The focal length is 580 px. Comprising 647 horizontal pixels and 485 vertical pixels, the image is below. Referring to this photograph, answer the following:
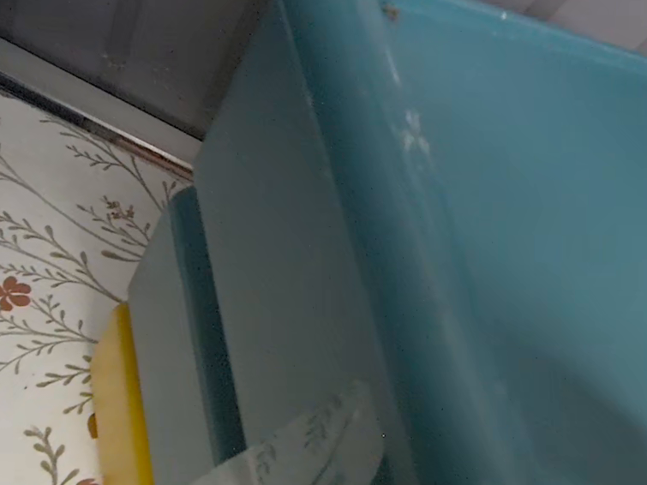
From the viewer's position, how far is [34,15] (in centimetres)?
33.5

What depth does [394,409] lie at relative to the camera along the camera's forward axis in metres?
0.083

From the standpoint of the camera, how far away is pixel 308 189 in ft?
0.358

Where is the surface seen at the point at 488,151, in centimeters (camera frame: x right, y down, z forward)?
(3.4, -1.7, 11.1)

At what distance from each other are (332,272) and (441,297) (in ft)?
0.074

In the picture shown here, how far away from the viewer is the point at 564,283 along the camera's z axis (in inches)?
4.03

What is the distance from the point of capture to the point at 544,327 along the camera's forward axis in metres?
0.093

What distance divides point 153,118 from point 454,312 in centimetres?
31.0

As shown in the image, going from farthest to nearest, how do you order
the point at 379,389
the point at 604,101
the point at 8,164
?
the point at 8,164, the point at 604,101, the point at 379,389

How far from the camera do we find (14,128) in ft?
1.020

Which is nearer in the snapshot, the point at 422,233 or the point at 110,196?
the point at 422,233

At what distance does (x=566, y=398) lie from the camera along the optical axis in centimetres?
8.7

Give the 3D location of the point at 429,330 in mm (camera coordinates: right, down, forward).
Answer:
(16, 12, 82)

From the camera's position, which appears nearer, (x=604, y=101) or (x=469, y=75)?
(x=469, y=75)

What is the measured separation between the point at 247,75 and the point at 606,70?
0.100 meters

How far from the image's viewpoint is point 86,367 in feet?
0.903

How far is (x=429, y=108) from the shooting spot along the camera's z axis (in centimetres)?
10.7

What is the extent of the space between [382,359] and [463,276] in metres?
0.018

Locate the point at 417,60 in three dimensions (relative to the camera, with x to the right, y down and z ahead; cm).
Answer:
(2.0, -3.5, 11.4)

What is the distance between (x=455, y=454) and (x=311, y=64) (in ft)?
0.231

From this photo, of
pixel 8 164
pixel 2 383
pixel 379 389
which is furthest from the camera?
pixel 8 164

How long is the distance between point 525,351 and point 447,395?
0.060 ft
